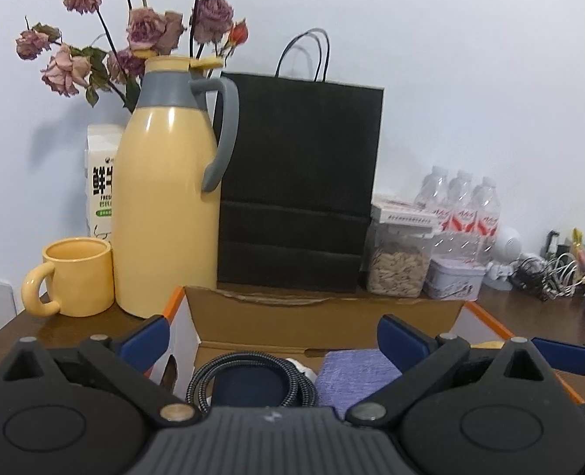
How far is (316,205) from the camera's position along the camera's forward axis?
1.619 ft

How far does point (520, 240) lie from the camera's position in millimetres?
585

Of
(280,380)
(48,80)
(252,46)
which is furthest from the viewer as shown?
(252,46)

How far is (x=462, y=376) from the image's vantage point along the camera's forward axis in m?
0.083

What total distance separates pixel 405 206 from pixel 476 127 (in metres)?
0.284

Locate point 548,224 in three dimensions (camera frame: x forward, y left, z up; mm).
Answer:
(652, -663, 32)

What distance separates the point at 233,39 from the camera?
324 mm

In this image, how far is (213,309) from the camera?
31.8 cm

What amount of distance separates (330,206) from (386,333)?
37.4 cm

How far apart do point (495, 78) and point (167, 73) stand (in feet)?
2.152

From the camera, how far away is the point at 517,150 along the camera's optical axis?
0.599 m

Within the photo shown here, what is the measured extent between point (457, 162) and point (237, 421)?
67.6 centimetres

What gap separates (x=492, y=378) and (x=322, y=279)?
1.472ft

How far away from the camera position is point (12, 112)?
19.90 inches

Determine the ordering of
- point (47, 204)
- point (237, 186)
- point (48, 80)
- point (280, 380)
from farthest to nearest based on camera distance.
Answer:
point (47, 204)
point (237, 186)
point (48, 80)
point (280, 380)

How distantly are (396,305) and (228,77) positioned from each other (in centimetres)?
39.6

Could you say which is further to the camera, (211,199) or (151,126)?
(211,199)

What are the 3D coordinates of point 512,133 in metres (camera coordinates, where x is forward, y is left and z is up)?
(0.588, -0.499, 0.233)

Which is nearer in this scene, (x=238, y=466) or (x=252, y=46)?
(x=238, y=466)

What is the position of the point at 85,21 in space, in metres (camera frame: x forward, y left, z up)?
(0.471, 0.428, 0.460)

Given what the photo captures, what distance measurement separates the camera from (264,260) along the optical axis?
0.505 meters

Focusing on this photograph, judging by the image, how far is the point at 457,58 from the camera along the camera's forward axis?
1.779 feet

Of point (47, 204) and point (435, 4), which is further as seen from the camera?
point (47, 204)
